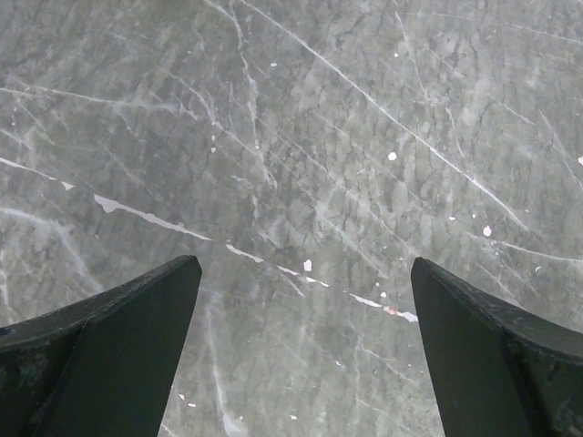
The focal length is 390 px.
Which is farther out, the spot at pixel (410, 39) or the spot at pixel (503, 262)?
the spot at pixel (410, 39)

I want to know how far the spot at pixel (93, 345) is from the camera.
around 8.5 centimetres

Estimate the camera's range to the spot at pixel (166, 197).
around 31.6 centimetres

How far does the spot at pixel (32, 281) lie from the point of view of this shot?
around 30.2 centimetres

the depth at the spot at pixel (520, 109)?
around 32.1 centimetres

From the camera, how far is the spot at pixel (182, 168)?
around 32.1 centimetres

